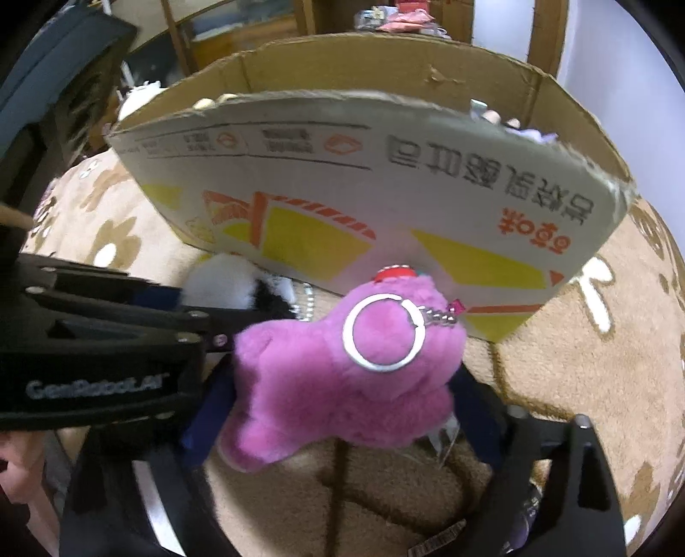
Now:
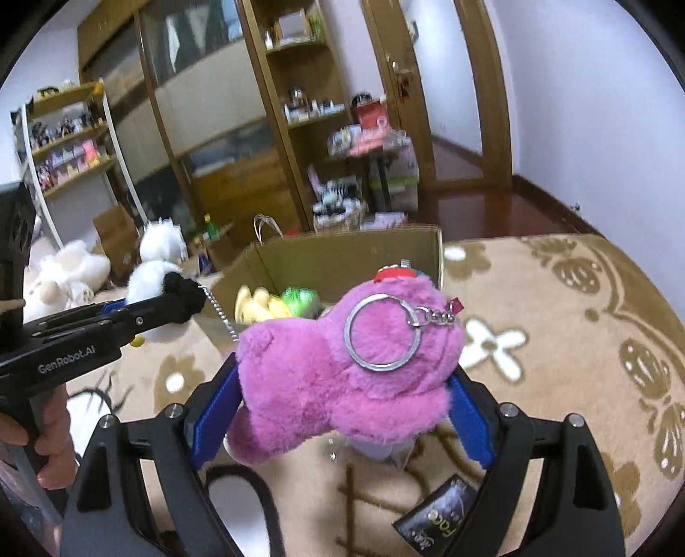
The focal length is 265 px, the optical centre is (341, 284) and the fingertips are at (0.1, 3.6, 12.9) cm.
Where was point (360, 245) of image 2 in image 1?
[409, 60]
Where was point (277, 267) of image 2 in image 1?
[266, 76]
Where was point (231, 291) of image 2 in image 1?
[183, 104]
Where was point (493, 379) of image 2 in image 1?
[581, 320]
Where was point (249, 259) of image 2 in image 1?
[225, 69]
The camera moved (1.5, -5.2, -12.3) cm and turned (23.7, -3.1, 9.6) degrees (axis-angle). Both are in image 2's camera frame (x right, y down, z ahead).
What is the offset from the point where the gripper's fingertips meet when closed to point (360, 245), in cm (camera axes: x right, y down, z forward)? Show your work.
Match in image 1: (409, 60)
Lens distortion: too large to triangulate
Depth ≈ 29.8 cm
Right of the camera = (x − centre x) × depth / focal length = (360 − 341) × 29.8 / 265 = 2.1 cm
Down from the camera = (y − centre y) × depth / focal length = (245 − 284) × 29.8 / 265 = -4.4 cm
Offset = (right, down, depth) − fingertips = (2.1, -4.4, 29.8) − (0.1, 3.6, 12.9) = (2.0, -8.0, 16.9) cm
If I closed now, would that point be between the fingertips? no
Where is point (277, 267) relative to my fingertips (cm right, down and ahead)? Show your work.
Match in image 1: (266, 76)
Lens distortion: too large to triangulate
Depth ≈ 35.6 cm
Right of the camera ≈ -8.8 cm
Down from the camera ≈ -2.4 cm
Offset = (right, down, depth) − fingertips = (-8.8, -2.4, 35.6) − (0.1, 3.6, 12.9) = (-8.9, -6.0, 22.7) cm
If I closed now, would that point be between the fingertips? no
